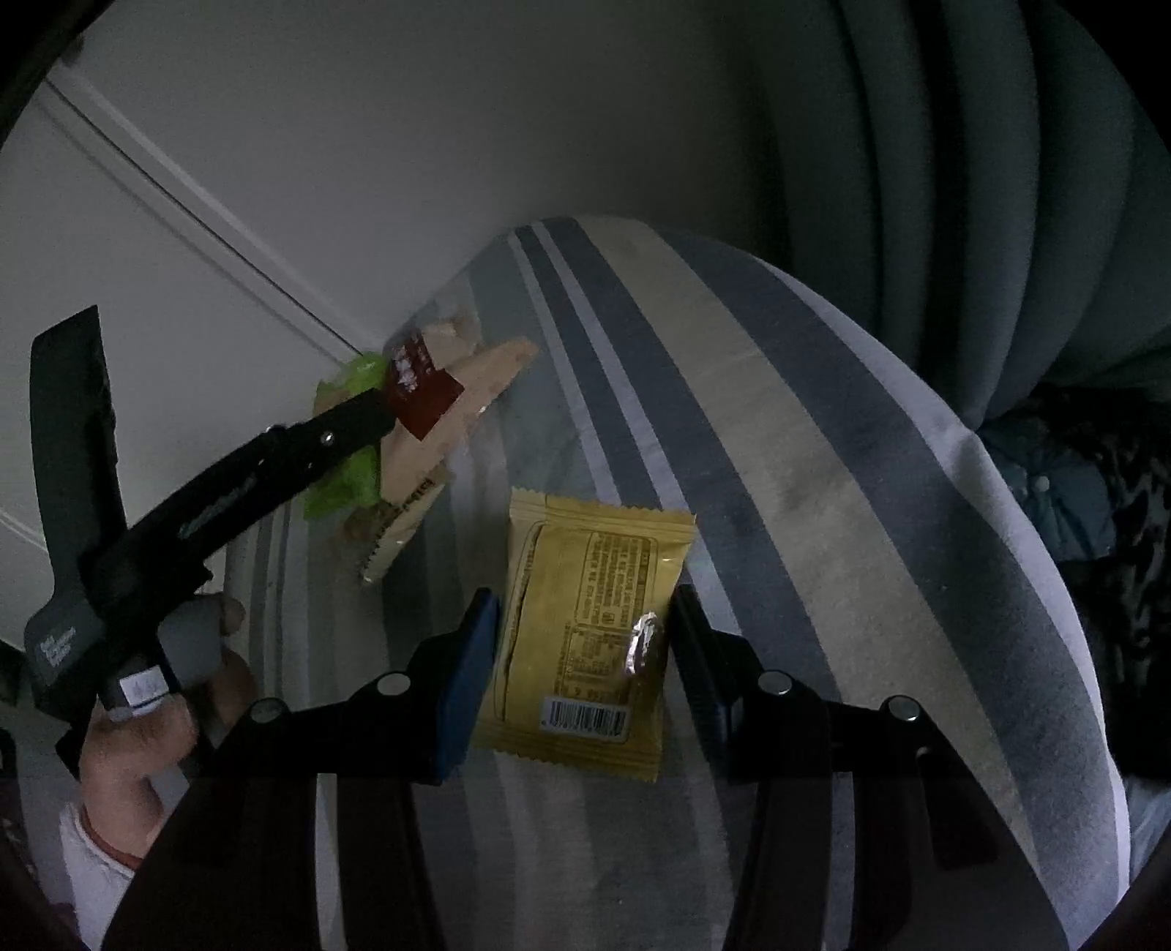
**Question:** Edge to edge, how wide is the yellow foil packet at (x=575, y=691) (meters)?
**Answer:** I'd put it at 0.04 m.

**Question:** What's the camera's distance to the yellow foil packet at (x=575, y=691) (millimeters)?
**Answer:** The depth is 104 mm.

